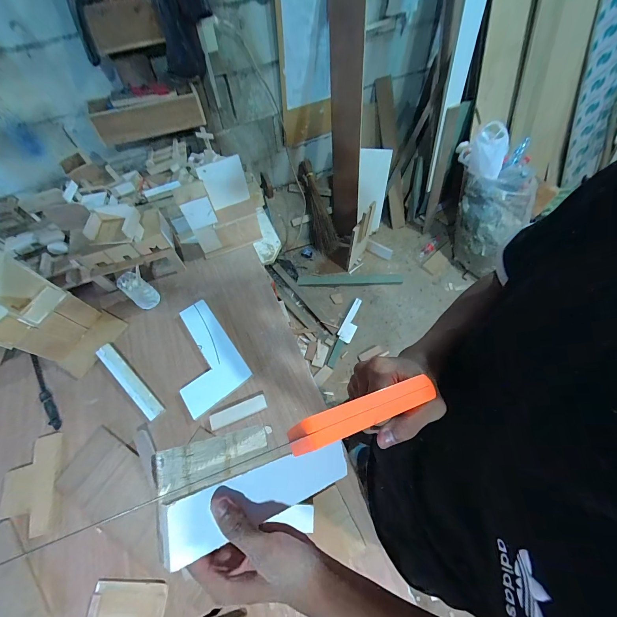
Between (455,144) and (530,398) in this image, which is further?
(455,144)

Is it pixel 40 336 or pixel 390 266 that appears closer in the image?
pixel 40 336

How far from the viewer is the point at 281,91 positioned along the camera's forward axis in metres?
1.248

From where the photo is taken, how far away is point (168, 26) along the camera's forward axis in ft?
2.741

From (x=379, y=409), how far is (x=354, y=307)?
143.9 cm

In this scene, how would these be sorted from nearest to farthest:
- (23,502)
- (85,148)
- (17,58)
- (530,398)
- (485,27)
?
(530,398)
(23,502)
(17,58)
(85,148)
(485,27)

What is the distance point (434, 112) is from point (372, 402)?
2.023m

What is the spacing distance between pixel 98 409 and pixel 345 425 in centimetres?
75.0

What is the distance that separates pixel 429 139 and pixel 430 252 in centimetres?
67.2

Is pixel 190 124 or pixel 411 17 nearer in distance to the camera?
pixel 190 124

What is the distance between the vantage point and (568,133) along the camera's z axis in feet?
5.675

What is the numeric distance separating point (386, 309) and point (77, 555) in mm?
1506

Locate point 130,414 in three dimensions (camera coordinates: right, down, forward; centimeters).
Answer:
(-43.6, 25.8, 69.1)

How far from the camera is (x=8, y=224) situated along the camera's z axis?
97.2 centimetres

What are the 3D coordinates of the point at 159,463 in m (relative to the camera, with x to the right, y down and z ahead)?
(-0.127, 0.133, 0.242)

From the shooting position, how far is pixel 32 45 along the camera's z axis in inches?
32.65

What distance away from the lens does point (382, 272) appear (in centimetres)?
175.7

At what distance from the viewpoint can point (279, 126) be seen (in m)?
1.351

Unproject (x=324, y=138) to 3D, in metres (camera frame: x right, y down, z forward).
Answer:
(0.092, -0.954, 1.581)

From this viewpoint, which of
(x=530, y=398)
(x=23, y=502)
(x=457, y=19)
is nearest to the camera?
(x=530, y=398)

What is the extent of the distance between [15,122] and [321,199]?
1368mm

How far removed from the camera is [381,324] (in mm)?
1594

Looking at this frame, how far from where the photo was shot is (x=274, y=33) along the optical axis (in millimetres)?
1029
